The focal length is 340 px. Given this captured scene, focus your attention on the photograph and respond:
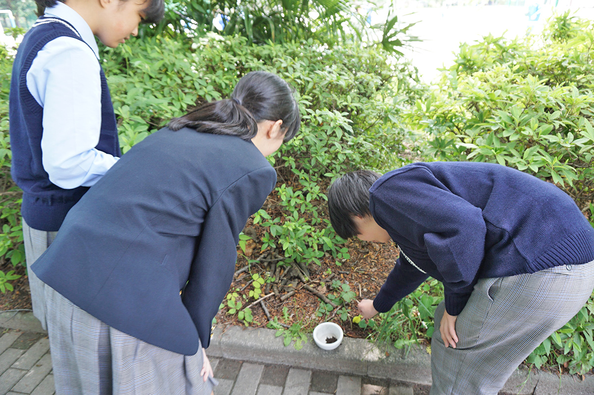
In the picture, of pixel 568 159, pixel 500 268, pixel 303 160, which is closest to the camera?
pixel 500 268

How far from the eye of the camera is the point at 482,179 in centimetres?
119

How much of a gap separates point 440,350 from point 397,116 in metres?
1.69

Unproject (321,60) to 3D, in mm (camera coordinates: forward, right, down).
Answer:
(2791, 207, -1134)

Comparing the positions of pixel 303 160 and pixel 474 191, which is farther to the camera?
pixel 303 160

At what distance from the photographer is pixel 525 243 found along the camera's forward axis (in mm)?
1073

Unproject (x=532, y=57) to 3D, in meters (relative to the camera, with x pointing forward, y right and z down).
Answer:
(2.17, 1.51, -0.90)

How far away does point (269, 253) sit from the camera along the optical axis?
2646mm

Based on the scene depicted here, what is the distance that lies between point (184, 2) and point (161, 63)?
0.92m

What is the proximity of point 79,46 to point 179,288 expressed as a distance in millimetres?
838

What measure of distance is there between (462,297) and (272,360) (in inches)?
48.8

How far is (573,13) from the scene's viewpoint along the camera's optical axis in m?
2.44

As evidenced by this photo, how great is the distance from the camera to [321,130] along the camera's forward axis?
2361mm

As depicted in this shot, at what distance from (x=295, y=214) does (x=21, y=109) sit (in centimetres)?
153

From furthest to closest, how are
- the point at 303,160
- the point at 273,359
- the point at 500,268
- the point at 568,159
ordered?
the point at 303,160 → the point at 273,359 → the point at 568,159 → the point at 500,268

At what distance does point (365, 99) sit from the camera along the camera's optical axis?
266 cm

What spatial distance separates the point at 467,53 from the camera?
2.25 metres

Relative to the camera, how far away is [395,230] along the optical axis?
1.26m

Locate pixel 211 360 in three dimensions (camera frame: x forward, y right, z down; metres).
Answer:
(2.09, -0.53, 1.01)

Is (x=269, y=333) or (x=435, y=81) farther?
(x=435, y=81)

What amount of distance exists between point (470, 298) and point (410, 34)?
8.66 feet

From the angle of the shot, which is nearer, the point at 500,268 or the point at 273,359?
the point at 500,268

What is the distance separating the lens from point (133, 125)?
73.5 inches
